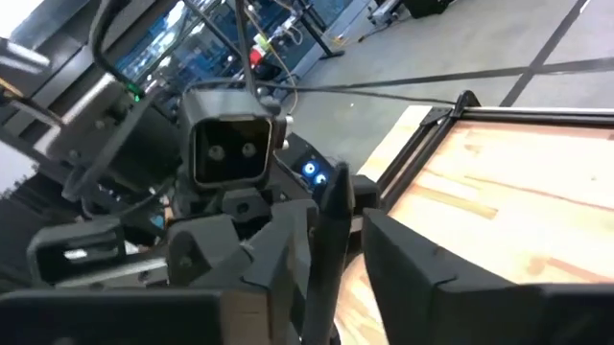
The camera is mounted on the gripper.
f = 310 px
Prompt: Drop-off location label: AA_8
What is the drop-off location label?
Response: AA_8

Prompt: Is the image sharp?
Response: No, it's somewhat blurry.

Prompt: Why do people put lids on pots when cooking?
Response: A lid traps heat and steam, so food cooks faster and less water boils away.

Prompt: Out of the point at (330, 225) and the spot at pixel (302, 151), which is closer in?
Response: The point at (330, 225)

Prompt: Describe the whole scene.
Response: Black robotic equipment with cables fills the left side, next to a light wooden surface with a black frame along its edge. Dark gripper parts show at the bottom, and a grey floor with dark lines is visible behind. The view is tilted.

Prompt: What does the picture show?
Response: It shows black robotic equipment and cables beside a light wooden work surface, with a grey floor in the background.

